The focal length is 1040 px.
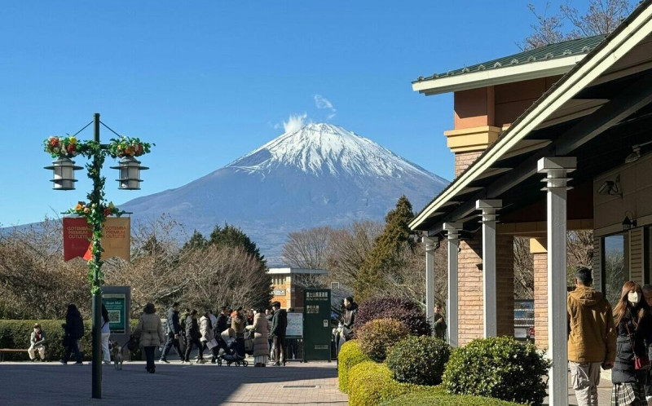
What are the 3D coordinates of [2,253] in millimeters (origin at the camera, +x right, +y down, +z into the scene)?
(-12825, 2022, 41469)

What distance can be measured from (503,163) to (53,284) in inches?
1250

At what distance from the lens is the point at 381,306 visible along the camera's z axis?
19.2m

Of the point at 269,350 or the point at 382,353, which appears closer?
the point at 382,353

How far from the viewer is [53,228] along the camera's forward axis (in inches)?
2354

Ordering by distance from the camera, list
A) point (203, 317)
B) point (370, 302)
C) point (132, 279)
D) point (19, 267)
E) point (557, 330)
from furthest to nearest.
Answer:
point (132, 279)
point (19, 267)
point (203, 317)
point (370, 302)
point (557, 330)

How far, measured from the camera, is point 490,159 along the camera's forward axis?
11945 millimetres

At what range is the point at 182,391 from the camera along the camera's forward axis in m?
20.0

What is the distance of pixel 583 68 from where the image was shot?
7.97 m

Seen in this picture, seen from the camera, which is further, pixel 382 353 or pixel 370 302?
pixel 370 302

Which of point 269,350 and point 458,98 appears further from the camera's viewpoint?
point 269,350

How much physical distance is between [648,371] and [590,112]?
3777mm

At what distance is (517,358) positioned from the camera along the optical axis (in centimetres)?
1012

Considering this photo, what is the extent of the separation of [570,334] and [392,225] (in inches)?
2667

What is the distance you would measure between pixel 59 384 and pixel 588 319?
1311 centimetres

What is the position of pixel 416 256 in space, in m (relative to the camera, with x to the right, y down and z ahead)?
(6.03, 3.58, 70.00)

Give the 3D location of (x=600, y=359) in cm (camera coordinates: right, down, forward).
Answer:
(297, 170, 1131)

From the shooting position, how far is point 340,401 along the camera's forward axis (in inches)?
690

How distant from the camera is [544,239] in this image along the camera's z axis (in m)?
26.3

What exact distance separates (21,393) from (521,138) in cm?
1207

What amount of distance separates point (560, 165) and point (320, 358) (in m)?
22.6

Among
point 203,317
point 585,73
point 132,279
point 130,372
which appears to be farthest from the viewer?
point 132,279

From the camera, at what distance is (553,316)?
10438 millimetres
